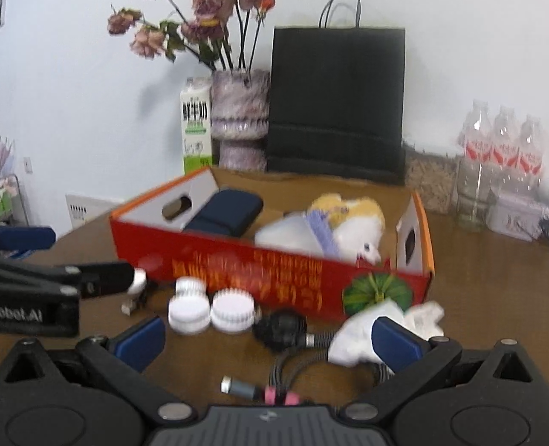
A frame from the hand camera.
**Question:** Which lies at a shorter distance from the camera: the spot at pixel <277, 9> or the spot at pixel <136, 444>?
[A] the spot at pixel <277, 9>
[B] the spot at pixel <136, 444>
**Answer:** [B]

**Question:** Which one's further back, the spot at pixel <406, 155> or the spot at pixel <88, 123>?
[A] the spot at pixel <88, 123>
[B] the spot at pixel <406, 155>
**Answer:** [A]

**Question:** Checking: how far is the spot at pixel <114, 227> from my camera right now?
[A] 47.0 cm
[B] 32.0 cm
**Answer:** [B]

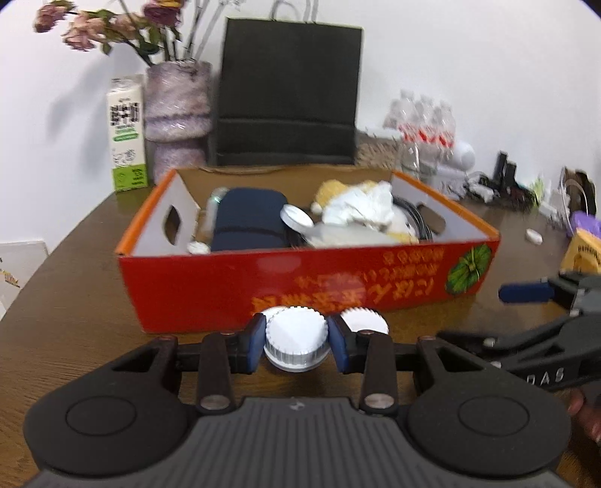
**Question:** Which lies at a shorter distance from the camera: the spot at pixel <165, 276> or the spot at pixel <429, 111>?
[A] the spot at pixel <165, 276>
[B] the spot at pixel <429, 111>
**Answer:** [A]

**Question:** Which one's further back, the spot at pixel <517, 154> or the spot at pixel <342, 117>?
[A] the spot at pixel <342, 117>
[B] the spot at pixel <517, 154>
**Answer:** [B]

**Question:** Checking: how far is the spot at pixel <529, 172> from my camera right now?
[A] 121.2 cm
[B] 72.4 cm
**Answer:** [B]

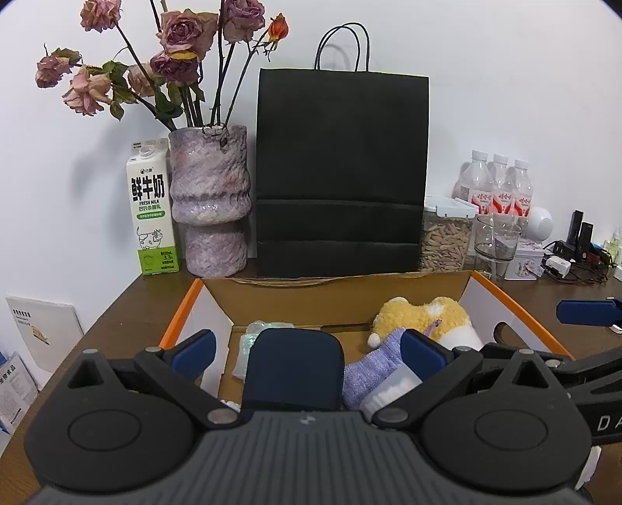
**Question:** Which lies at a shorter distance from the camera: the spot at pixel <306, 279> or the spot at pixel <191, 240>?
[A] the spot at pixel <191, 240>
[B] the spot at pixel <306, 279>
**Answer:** [B]

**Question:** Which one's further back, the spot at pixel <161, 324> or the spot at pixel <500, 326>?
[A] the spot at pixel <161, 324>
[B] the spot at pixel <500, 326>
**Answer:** [A]

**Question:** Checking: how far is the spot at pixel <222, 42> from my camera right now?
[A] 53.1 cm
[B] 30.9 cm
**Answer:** [B]

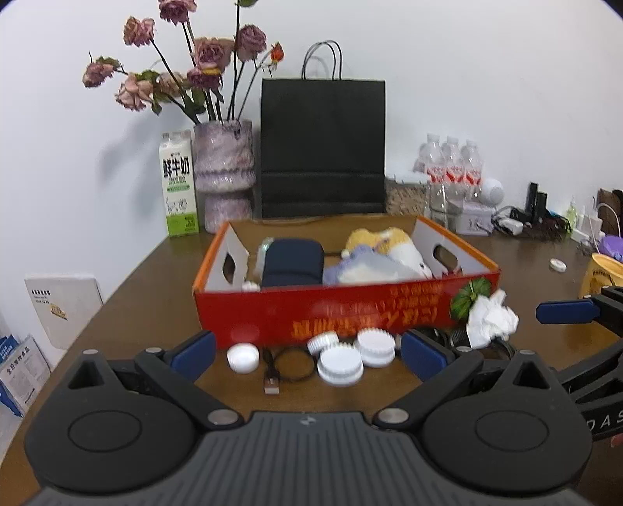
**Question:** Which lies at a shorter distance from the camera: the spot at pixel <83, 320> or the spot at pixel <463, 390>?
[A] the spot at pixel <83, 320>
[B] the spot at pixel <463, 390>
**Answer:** [B]

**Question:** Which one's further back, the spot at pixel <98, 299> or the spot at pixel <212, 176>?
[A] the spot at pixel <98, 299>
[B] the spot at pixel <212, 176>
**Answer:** [A]

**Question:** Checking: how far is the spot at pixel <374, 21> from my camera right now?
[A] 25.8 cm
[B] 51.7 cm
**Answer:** [B]

